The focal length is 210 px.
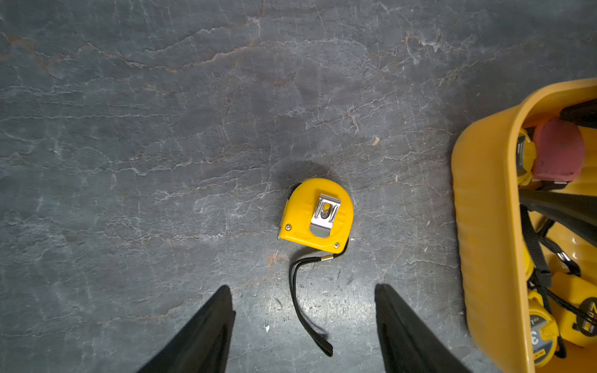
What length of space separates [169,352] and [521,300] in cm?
21.7

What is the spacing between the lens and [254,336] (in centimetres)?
18.7

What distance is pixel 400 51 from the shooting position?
20.3 cm

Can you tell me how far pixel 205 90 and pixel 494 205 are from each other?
0.817ft

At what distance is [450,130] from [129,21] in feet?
0.999

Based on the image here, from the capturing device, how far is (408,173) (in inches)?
8.06

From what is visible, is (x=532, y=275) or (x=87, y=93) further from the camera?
(x=532, y=275)

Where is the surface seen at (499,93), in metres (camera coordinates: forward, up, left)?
(0.218, 0.086, -0.208)

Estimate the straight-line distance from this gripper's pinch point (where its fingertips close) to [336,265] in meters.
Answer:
0.109

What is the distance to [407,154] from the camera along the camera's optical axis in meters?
0.204

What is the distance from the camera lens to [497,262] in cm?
16.4

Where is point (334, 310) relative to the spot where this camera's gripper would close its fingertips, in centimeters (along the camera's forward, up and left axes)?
(10.1, -6.3, -3.1)

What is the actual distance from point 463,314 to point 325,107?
0.791 feet

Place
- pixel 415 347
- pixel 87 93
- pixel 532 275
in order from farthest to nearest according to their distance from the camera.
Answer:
pixel 532 275 > pixel 87 93 > pixel 415 347

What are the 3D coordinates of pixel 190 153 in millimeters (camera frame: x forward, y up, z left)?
(179, 22, 94)

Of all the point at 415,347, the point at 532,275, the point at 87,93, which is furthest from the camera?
the point at 532,275

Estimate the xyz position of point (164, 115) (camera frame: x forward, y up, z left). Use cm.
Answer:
(17.6, 5.2, 11.5)

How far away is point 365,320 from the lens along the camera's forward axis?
0.200 m

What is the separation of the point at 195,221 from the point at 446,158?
0.245 meters

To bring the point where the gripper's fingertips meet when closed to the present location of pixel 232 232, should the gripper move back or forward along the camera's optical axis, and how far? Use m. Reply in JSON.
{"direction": "forward", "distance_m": 0.088}

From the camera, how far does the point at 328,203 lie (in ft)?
0.552

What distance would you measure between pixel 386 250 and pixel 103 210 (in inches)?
9.85

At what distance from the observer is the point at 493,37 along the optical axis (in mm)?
216

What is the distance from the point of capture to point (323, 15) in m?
0.192

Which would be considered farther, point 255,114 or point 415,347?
point 255,114

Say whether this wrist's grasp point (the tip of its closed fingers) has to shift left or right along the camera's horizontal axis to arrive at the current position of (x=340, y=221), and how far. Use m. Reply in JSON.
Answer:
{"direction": "right", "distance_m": 0.032}

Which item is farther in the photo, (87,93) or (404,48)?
(404,48)
